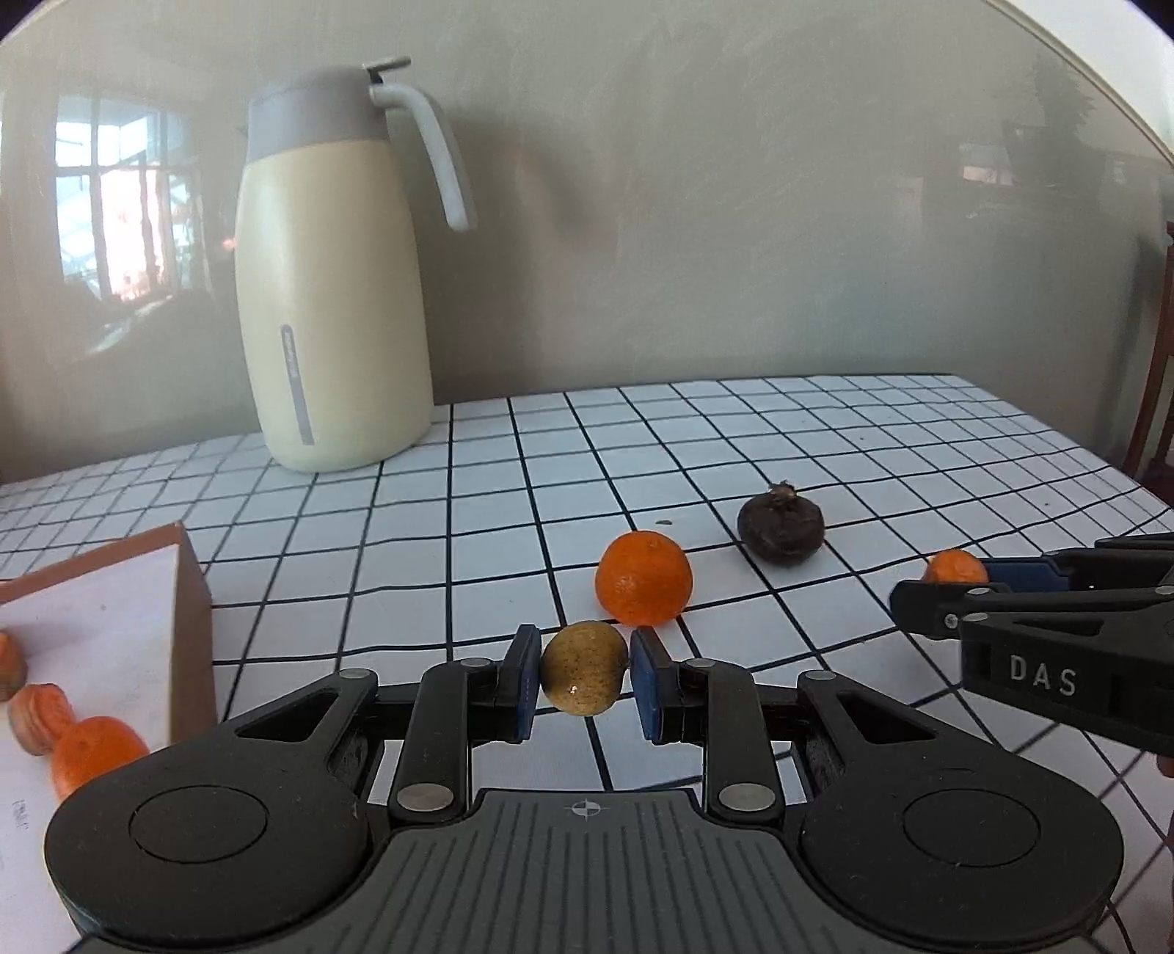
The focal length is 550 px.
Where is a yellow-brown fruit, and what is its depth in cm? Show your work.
Pixel: (585, 668)
Endpoints: (570, 715), (595, 620)
Size in pixels = sqrt((595 - 570)**2 + (715 - 620)**2) = 98 px
True size ~ 2.6 cm
Distance = focal length * true size / size in pixels = 550 * 2.6 / 98 = 14.6 cm
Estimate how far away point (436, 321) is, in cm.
45.2
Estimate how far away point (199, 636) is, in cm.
18.8
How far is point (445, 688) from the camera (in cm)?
9.0
